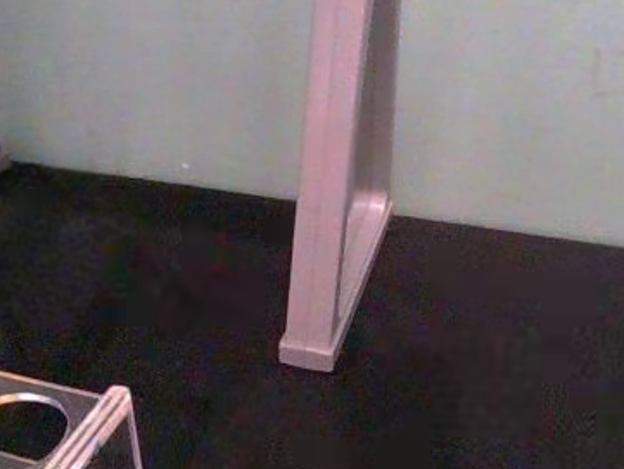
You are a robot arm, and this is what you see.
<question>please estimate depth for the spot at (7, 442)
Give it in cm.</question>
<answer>26.2</answer>
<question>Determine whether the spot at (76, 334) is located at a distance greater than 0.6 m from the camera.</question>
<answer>No.</answer>
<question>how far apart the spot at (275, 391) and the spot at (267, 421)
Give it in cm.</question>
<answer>1.9</answer>
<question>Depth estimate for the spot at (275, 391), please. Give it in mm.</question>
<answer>294</answer>
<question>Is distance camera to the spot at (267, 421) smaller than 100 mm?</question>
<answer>No.</answer>
